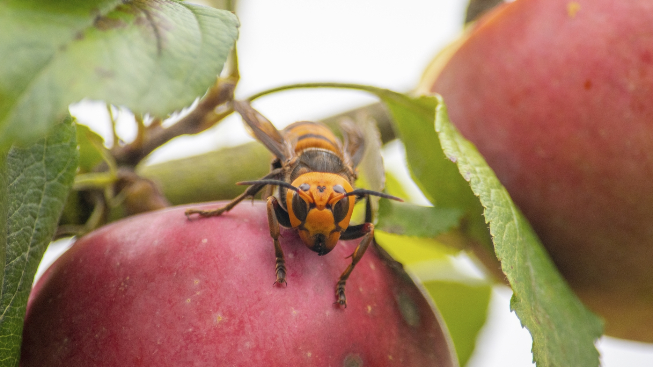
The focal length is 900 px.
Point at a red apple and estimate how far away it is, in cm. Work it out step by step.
Location: (223, 299)
Opposite edges: (34, 290), (439, 319)
Apparent span = sqrt((439 - 34)**2 + (319 - 290)**2) = 406 px
True span ~ 5.4 cm
Depth = focal length * true span / apparent span = 900 * 5.4 / 406 = 12.0 cm
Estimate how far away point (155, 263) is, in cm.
12.1
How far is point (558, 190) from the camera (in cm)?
15.2
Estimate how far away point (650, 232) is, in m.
0.149
